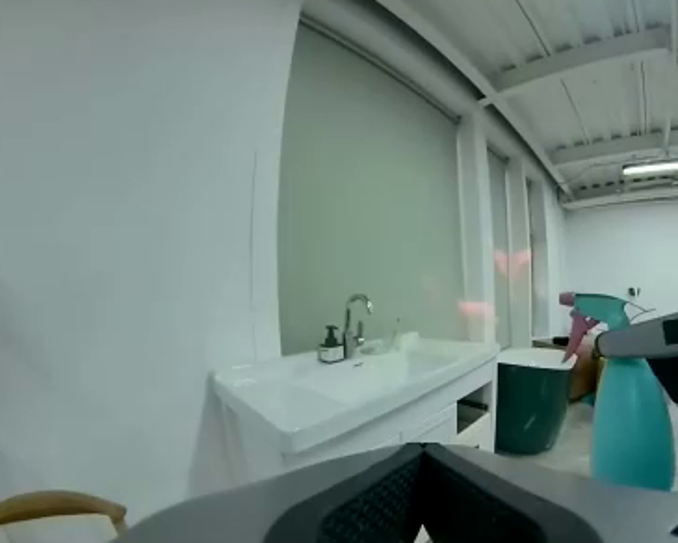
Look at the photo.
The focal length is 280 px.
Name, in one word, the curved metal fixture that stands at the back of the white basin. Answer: Faucet
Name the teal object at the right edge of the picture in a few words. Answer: A spray bottle
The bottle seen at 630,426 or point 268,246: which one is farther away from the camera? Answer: point 268,246
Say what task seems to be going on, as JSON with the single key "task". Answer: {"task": "holding a spray bottle near a sink, perhaps to clean it"}
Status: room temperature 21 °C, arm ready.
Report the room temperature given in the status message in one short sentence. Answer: The room temperature is 21 °C.
